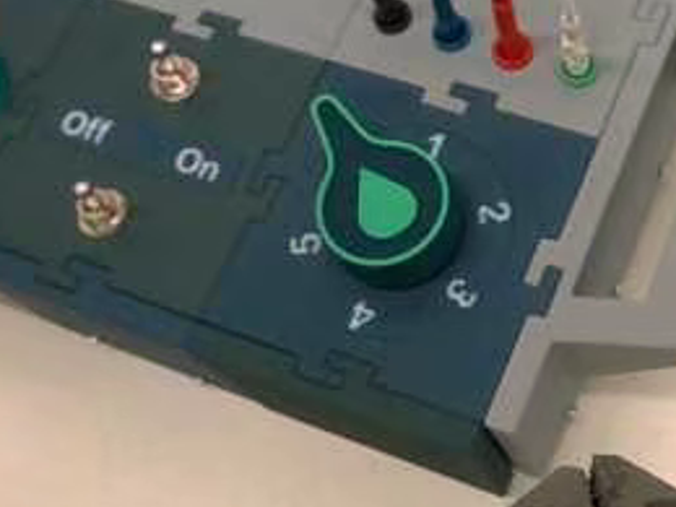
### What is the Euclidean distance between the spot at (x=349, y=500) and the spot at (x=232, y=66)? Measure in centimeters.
roughly 16.4 centimeters

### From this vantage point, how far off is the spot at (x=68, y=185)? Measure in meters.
Depth: 0.400 meters.

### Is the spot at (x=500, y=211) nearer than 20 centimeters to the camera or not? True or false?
false

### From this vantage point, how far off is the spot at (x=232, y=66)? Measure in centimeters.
I'd estimate 39.9 centimeters.

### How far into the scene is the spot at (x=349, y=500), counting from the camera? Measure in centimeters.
Roughly 41.8 centimeters from the viewpoint.

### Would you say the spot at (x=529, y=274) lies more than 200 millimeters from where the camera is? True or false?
true

